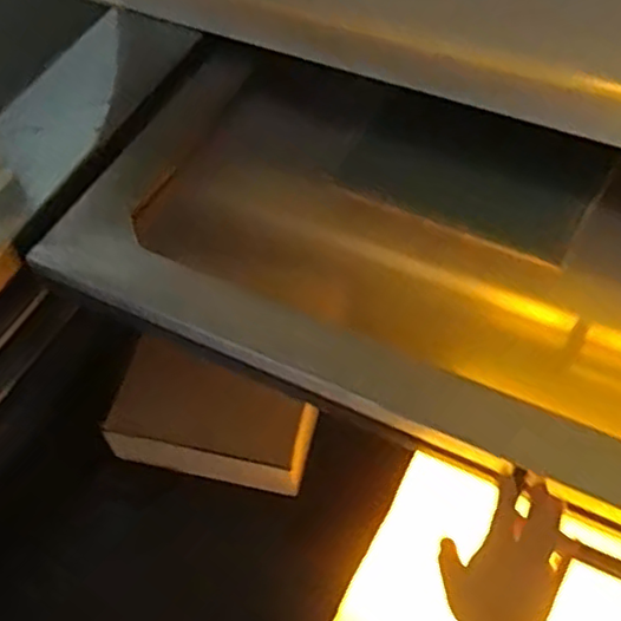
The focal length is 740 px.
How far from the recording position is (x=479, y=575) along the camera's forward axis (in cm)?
59.8

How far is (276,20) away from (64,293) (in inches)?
17.05

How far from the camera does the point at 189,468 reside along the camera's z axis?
94.7cm

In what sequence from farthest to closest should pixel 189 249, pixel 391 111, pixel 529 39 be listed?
pixel 391 111
pixel 189 249
pixel 529 39

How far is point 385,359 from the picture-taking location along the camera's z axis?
892 millimetres

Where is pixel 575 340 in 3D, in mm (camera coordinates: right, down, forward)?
(310, 38, 885)

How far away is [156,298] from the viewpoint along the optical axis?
2.863 feet

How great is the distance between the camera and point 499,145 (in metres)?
1.025

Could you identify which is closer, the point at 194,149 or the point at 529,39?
the point at 529,39

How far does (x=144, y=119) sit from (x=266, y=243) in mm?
236

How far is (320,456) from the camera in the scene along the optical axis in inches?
39.18

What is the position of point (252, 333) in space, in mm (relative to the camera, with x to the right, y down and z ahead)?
(-70, 29, 884)

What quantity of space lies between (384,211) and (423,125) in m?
0.173

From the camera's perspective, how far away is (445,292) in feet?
2.964

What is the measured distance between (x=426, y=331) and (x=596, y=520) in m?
0.312

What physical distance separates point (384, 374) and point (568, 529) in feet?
0.986

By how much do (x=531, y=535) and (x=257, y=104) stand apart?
2.192 feet

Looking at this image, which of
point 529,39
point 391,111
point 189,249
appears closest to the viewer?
point 529,39

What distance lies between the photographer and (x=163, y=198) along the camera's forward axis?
94.6 centimetres

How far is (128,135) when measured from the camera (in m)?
0.985

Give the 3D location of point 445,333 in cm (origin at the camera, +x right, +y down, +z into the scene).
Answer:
(16.2, 3.0, 89.9)

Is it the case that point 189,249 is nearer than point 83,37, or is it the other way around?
point 189,249

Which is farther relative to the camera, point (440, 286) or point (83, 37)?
point (83, 37)
